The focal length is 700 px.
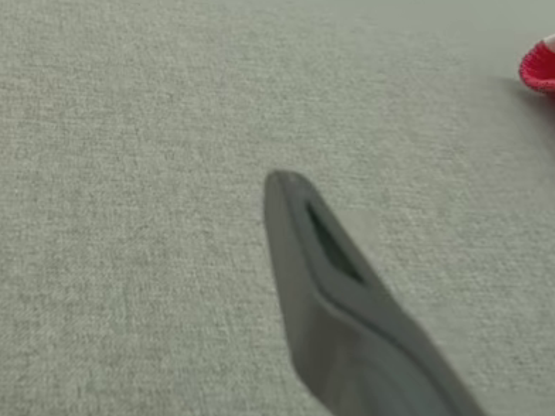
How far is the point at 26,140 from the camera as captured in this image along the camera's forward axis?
0.209 meters

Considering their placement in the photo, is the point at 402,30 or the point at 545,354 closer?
the point at 545,354

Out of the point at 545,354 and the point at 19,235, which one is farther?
the point at 545,354

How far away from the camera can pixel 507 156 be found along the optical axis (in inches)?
11.82

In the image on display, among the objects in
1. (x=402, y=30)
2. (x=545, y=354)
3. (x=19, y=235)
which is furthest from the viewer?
(x=402, y=30)

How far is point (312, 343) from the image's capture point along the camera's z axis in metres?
0.087

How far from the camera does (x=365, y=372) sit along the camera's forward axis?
0.257 ft

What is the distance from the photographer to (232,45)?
0.303 meters

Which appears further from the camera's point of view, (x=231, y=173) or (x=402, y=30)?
(x=402, y=30)

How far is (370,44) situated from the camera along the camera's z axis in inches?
13.77

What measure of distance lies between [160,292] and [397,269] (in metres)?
0.077

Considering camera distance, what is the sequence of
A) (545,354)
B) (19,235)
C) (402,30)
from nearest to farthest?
(19,235)
(545,354)
(402,30)

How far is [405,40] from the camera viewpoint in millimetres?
372

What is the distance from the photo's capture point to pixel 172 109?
0.246 m

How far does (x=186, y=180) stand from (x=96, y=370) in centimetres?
7.6

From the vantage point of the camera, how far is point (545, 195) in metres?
0.288

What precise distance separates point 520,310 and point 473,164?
0.233 ft

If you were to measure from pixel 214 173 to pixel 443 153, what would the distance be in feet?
0.327

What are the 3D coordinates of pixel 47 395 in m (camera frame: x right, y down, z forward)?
(-0.051, 0.043, 0.153)

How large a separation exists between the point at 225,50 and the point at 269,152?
70 mm

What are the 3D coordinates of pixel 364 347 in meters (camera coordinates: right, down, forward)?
(0.009, 0.015, 0.080)

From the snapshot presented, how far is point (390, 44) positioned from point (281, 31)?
0.190 ft

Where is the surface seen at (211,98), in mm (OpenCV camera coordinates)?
(-24, -41, 261)
